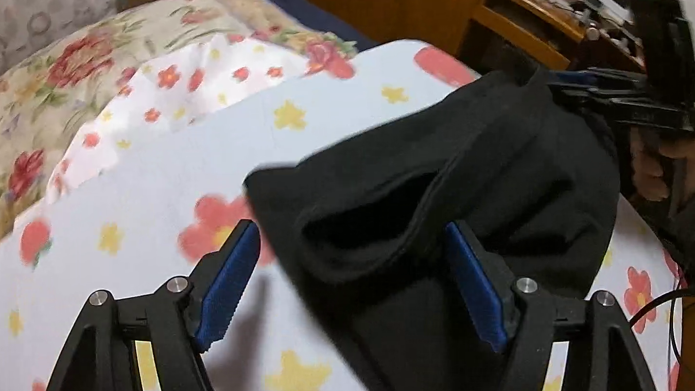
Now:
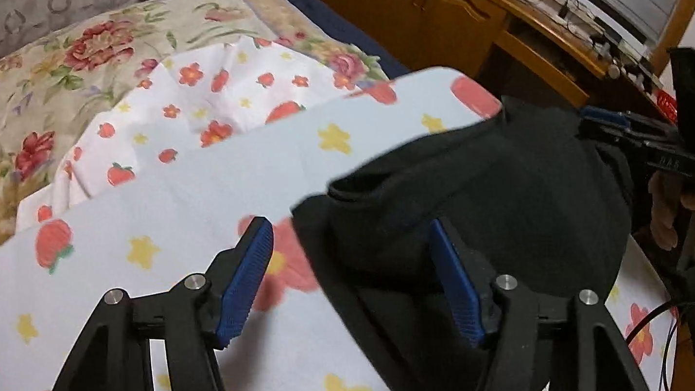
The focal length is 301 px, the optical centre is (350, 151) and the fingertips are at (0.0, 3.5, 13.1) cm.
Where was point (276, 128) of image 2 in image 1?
[232, 110]
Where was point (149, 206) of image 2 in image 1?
[119, 194]
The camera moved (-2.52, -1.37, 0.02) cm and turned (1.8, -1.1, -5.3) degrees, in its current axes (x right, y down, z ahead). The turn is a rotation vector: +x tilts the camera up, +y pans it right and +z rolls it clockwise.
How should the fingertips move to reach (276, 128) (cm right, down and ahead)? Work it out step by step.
Same point in image 1: (232, 110)
Lens distortion: too large to triangulate
Depth by eye: about 20.6 cm
Right of the camera = (x - centre x) * depth / focal length = (276 - 350) * 20.6 / 301 = -5.1 cm
Down from the camera = (y - centre y) * depth / focal length = (128 - 151) * 20.6 / 301 = -1.6 cm
Offset = (right, down, depth) - fingertips = (-5.1, -1.6, 20.6) - (0.0, 3.5, 13.1) = (-5.1, -5.1, 7.5) cm
Would the fingertips close on that exact spot? no
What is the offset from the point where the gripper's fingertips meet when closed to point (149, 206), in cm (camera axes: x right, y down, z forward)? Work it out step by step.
Same point in image 1: (119, 194)
Lens distortion: too large to triangulate
Depth by eye: about 14.4 cm
Right of the camera: about -11.7 cm
Down from the camera: about 3.2 cm
Offset = (right, down, depth) - fingertips = (-11.7, 3.2, 14.4) - (0.0, 3.5, 13.1) = (-11.7, -0.3, 1.3) cm
Would the fingertips close on that exact spot? no
